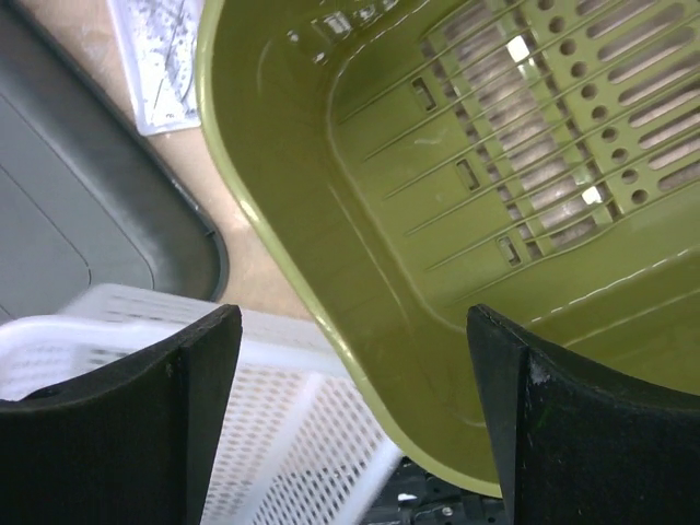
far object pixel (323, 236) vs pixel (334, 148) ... pixel (334, 148)
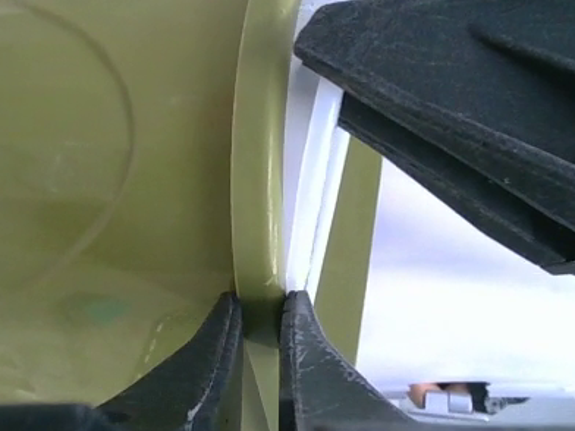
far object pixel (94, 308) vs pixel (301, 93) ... pixel (94, 308)
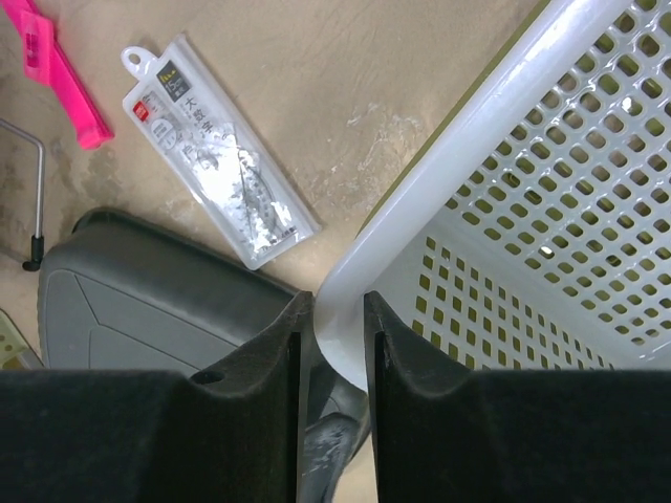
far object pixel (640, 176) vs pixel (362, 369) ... pixel (640, 176)
